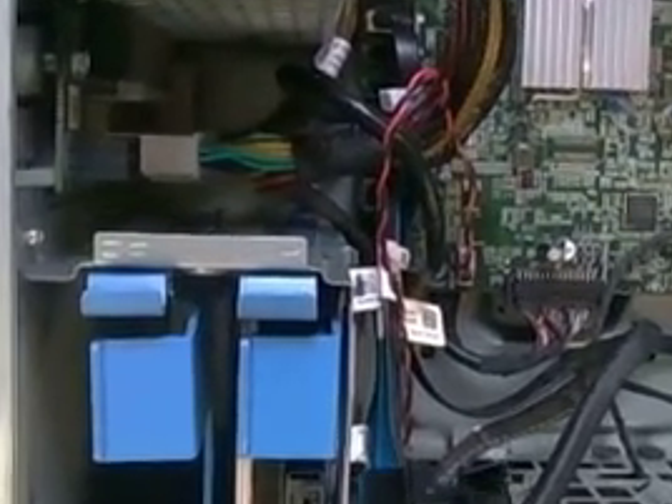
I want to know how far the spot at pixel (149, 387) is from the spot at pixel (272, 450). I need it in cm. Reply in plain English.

The real-world distance between the spot at pixel (149, 387) and the spot at pixel (272, 450) is approximately 2.9 cm.

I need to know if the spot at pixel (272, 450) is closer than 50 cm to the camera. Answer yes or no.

Yes

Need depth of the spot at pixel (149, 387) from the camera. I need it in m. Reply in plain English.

The range from the camera to the spot at pixel (149, 387) is 0.209 m.

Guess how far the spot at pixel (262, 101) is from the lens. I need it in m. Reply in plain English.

In camera coordinates, the spot at pixel (262, 101) has a depth of 0.339 m.

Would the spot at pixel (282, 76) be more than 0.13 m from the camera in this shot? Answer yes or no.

Yes

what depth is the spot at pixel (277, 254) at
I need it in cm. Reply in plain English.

Along the camera's viewing axis, the spot at pixel (277, 254) is 20.7 cm out.

